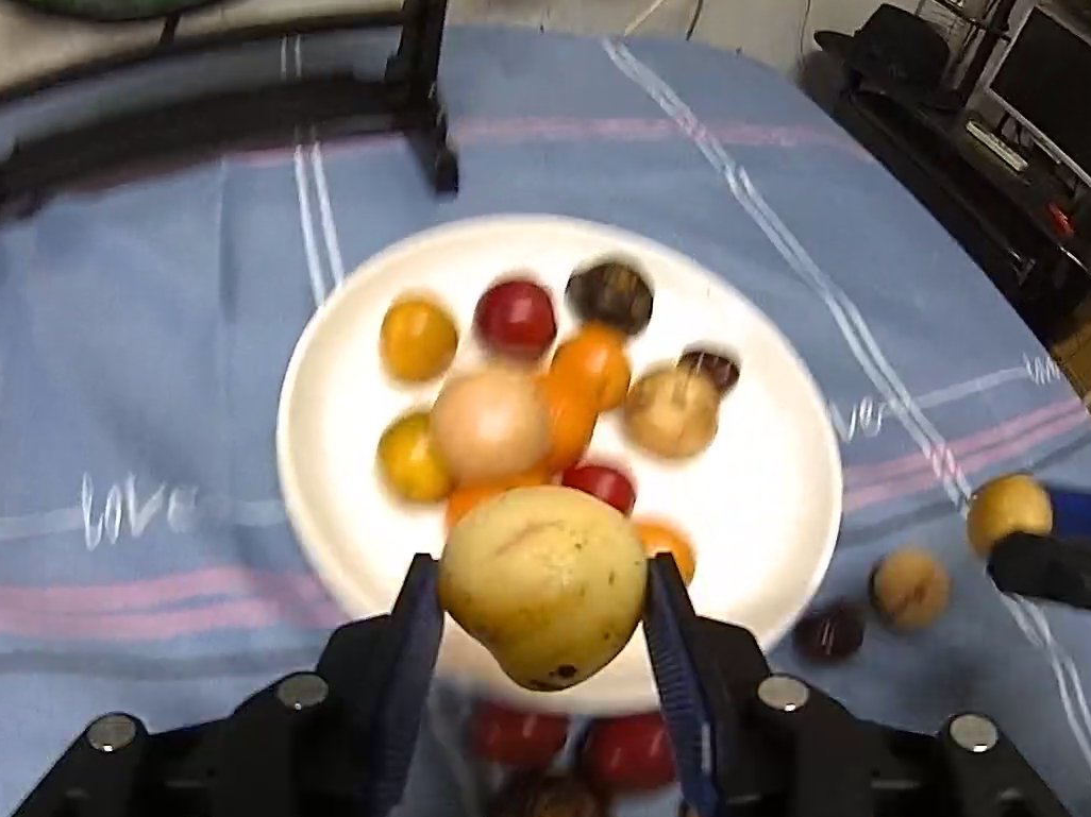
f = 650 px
> For a two-finger grasp, how wide is the yellow pear-shaped fruit @ (542,592) (m)? No need to be exact.
0.04
> Which is further off, the yellow pear-shaped fruit @ (542,592) or the blue striped tablecloth @ (62,386)?
blue striped tablecloth
> The blue striped tablecloth @ (62,386) to the yellow pear-shaped fruit @ (542,592), how far (m)? No need to be exact.
0.30
> what is distance of the white plate @ (775,409) to the camera
In m, please. No need to be exact.
0.32
